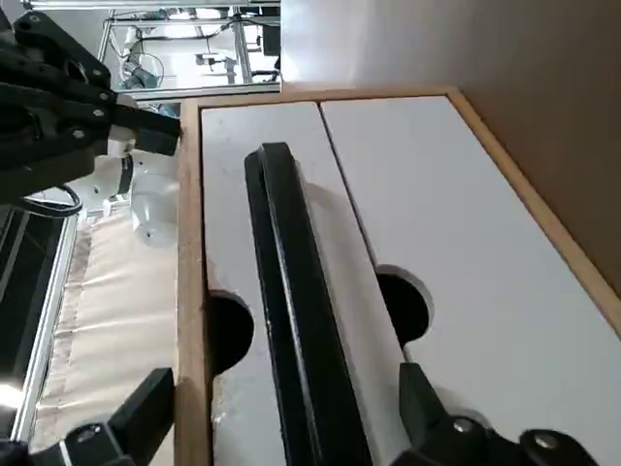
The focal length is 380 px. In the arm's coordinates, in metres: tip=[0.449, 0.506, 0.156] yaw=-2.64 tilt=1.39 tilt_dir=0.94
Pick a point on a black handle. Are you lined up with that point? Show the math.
Black handle: pixel (297, 320)
Spot straight below the gripper: (291, 366)
Error right in the image ≈ 0.007 m
Error up in the image ≈ 0.032 m
Image right, in the arm's axes = (cos(yaw), sin(yaw)) = (cos(-2.64), sin(-2.64)) = (-0.877, -0.481)
Image up, in the arm's axes = (-sin(yaw), cos(yaw)) = (0.481, -0.877)
Move = error right × image right + error up × image up = 0.007 × (-0.877, -0.481) + 0.032 × (0.481, -0.877) = (0.009, -0.031) m
Goal = tip + move = (0.449, 0.506) + (0.009, -0.031) = (0.458, 0.475) m
Distance to move = √(0.009² + (-0.031)²) = 0.032 m
Lined up (within 0.02 m)? 0.032 ≥ 0.02, so no
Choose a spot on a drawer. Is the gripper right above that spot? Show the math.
Drawer: pixel (228, 214)
Spot straight below the gripper: (291, 366)
Error right in the image ≈ -0.081 m
Error up in the image ≈ 0.032 m
Image right, in the arm's axes = (cos(yaw), sin(yaw)) = (cos(-2.64), sin(-2.64)) = (-0.877, -0.481)
Image up, in the arm's axes = (-sin(yaw), cos(yaw)) = (0.481, -0.877)
Move = error right × image right + error up × image up = -0.081 × (-0.877, -0.481) + 0.032 × (0.481, -0.877) = (0.086, 0.011) m
Goal = tip + move = (0.449, 0.506) + (0.086, 0.011) = (0.535, 0.517) m
Distance to move = √(0.086² + 0.011²) = 0.087 m
Lined up (within 0.02 m)? 0.087 ≥ 0.02, so no
